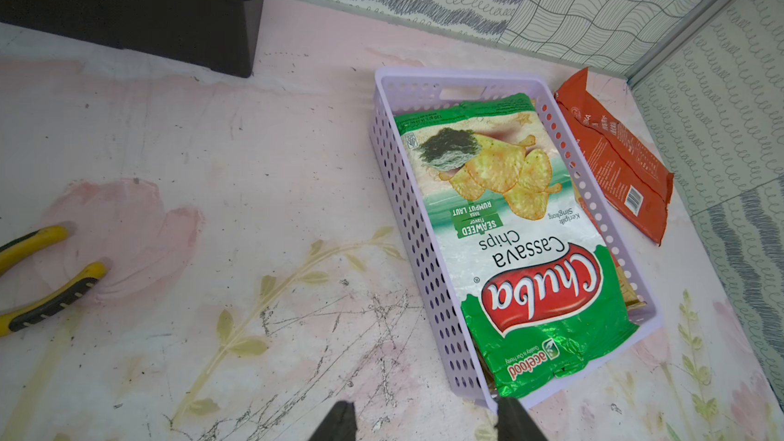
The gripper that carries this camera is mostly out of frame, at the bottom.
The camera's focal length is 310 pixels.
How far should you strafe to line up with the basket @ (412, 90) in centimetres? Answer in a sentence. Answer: The left-right offset of the basket with respect to the end effector is 1.8 cm to the left.
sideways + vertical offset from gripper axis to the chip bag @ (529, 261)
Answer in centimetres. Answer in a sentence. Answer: The in-plane displacement from the gripper axis to the chip bag @ (529, 261) amounts to 10.1 cm to the right and 6.7 cm down.
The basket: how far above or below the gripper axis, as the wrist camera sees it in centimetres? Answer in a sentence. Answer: To line the gripper up with the basket in its own frame, it must move 7.1 cm up.
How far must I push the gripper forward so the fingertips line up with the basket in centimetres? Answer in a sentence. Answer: The forward distance from the fingertips along the approach axis to the basket is 34.3 cm.
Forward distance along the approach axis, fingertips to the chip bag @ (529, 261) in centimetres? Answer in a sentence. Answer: Along the gripper's pointing direction, the chip bag @ (529, 261) lies ahead of the fingertips by 20.2 cm.
